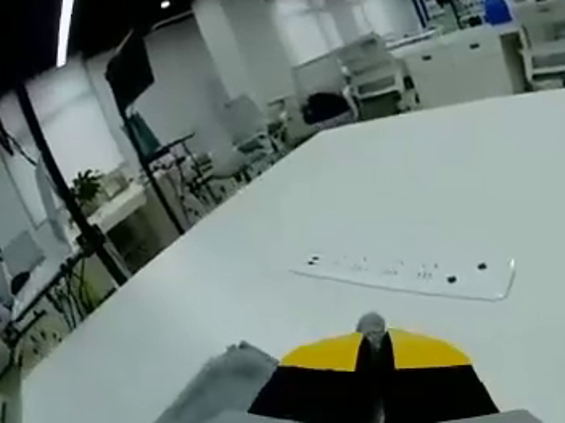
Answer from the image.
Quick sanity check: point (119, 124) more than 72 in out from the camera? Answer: yes
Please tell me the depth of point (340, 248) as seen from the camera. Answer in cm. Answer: 45.8 cm, roughly.
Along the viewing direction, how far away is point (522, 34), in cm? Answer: I'd estimate 168.1 cm.
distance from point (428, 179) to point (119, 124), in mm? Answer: Somewhere around 4900 mm.
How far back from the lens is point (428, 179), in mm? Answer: Estimated at 502 mm.
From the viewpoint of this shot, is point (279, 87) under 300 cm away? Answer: no
